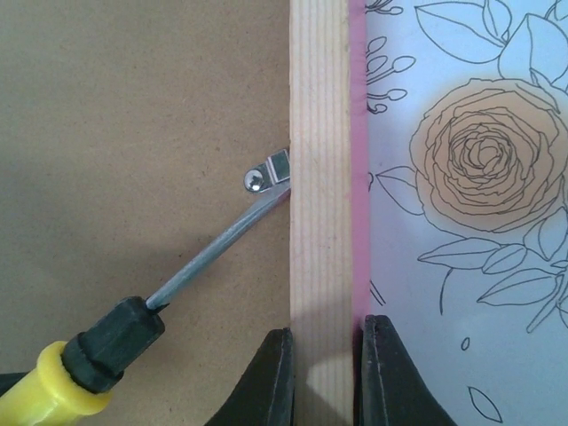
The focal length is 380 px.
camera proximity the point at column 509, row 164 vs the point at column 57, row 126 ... The point at column 509, row 164.
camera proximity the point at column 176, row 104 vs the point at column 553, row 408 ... The point at column 553, row 408.
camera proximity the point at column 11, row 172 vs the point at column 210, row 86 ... The point at column 210, row 86.
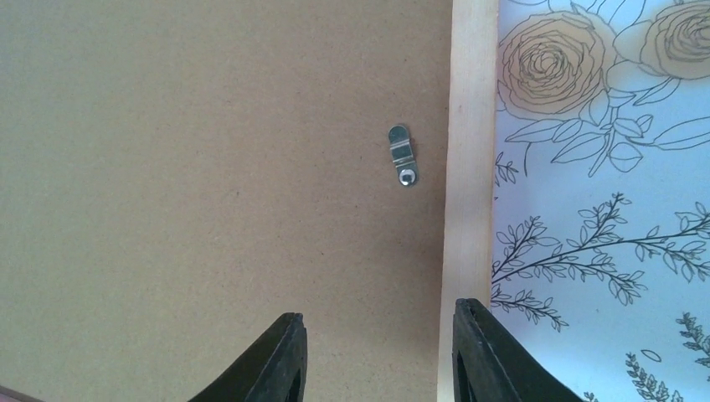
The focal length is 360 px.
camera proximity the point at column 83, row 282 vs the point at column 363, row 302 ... The point at column 363, row 302.
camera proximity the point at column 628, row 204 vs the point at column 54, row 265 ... The point at column 628, row 204.
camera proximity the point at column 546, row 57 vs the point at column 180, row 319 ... The point at column 546, row 57.
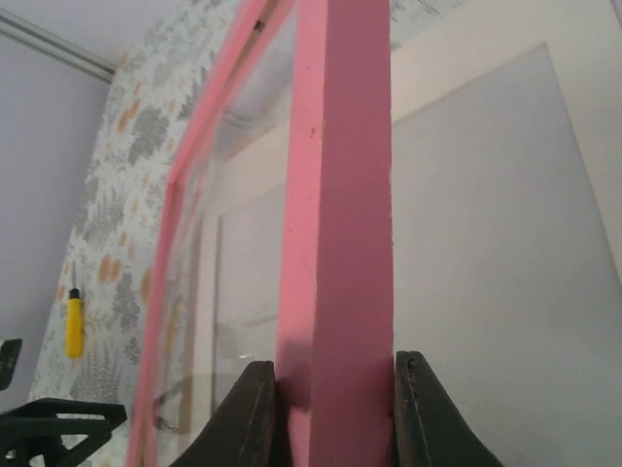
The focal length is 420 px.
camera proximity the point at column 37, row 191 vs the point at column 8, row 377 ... The point at column 8, row 377.
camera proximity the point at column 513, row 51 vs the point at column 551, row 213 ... The point at column 551, row 213.
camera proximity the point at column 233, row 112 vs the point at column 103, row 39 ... The point at column 233, row 112.
